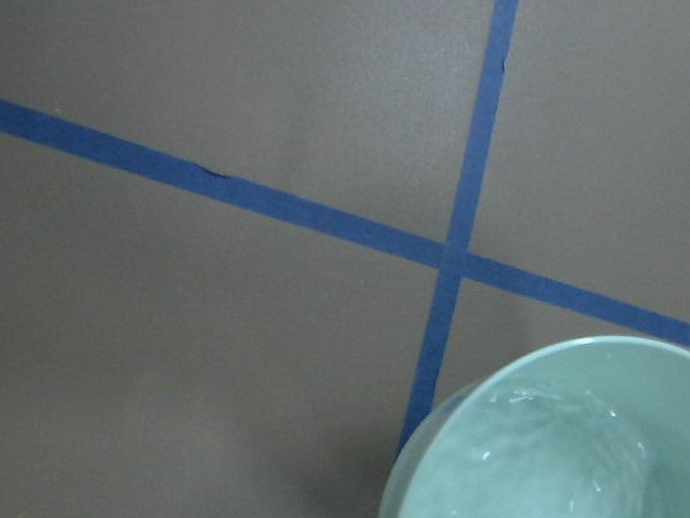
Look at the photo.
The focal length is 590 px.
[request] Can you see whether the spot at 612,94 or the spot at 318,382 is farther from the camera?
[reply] the spot at 612,94
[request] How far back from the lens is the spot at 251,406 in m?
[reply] 0.202 meters
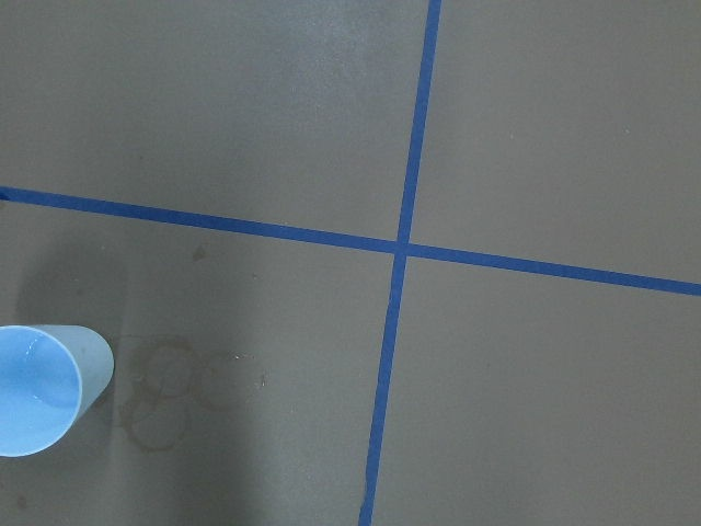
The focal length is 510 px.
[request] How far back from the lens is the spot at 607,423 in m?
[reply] 0.418 meters
